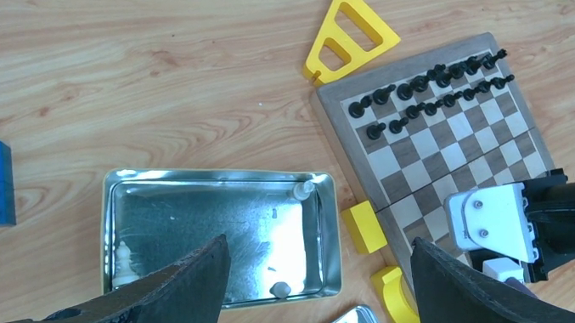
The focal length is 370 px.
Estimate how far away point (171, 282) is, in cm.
9.5
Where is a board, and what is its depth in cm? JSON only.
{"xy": [458, 140], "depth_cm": 44.1}
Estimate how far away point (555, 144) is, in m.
0.548
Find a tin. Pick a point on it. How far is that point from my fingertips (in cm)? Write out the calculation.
Where the fingertips would meet: pixel (319, 245), depth ≈ 14.9 cm
Tin: pixel (119, 190), depth ≈ 31.7 cm
Ahead = object depth - fingertip depth = 31.7 - 14.9 = 16.8 cm
Right of the fingertips ≈ -17.5 cm
Down from the fingertips ≈ -2.7 cm
Total distance = √(ahead² + right² + down²) = √(16.8² + (-17.5)² + (-2.7)²) = 24.4 cm
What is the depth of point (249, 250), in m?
0.350
